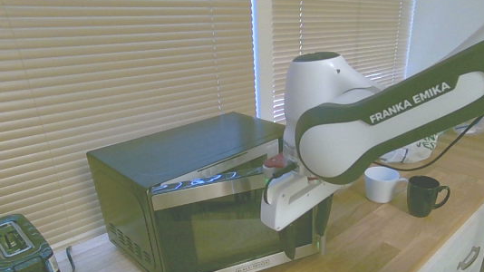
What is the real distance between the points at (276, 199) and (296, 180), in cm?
4.5
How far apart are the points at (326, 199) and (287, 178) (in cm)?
13.5
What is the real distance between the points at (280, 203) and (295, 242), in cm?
11.9
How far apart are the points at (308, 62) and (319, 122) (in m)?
0.120
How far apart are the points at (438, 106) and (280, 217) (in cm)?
29.2
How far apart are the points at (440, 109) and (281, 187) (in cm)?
26.3
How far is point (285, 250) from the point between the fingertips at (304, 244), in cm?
5.2
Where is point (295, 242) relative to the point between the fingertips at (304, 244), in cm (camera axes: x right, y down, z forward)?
-2.0, -1.4, -5.3
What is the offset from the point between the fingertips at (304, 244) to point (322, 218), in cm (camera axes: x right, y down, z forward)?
3.3, -4.9, 0.2
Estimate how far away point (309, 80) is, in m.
0.493
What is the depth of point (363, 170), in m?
0.415
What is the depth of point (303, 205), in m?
0.596
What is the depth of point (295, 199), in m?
0.574
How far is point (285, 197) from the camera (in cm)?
54.7
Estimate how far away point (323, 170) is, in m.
0.425
